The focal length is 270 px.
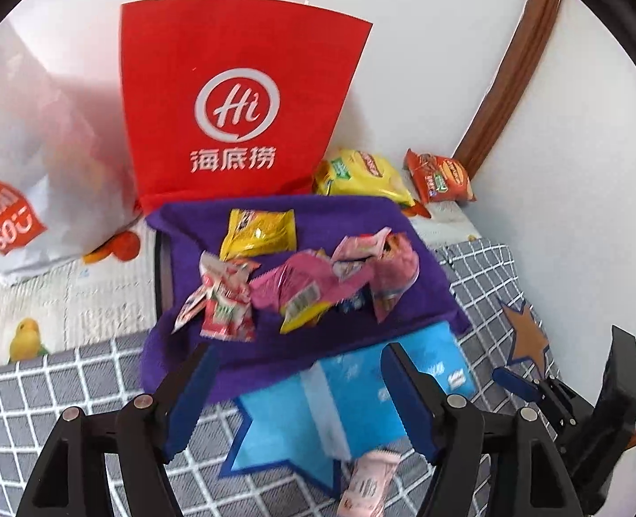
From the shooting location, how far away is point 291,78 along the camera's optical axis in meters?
0.23

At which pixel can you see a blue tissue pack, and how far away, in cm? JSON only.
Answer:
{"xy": [348, 392], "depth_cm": 19.3}

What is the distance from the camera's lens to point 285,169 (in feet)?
1.04

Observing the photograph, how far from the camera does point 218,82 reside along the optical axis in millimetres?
202

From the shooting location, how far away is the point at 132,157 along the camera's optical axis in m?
0.22

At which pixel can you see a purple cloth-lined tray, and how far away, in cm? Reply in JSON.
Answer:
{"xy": [341, 218], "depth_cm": 38.7}

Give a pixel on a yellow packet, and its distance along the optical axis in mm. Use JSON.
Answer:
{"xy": [260, 230], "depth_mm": 281}

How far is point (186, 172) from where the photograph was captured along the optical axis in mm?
269

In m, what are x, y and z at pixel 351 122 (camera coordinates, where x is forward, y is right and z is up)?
(0.446, 0.062, 0.243)

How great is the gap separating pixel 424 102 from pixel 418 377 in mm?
552

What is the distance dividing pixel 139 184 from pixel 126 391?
218 mm

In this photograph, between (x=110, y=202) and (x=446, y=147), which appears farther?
(x=446, y=147)

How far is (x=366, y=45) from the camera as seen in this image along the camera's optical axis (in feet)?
1.08

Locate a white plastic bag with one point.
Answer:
[15, 166]

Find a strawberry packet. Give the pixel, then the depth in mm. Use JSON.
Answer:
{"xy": [224, 304], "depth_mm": 218}

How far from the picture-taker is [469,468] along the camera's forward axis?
44 millimetres

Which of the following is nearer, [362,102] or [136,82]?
[136,82]

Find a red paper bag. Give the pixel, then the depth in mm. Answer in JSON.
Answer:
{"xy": [234, 99], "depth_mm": 225}

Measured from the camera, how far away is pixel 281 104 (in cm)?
24.8

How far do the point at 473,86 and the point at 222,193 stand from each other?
585 millimetres

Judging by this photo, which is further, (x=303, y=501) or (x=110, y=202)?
(x=110, y=202)

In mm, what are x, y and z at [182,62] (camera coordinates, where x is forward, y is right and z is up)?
(170, -112, 173)

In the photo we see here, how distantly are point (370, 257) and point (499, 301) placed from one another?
0.949ft
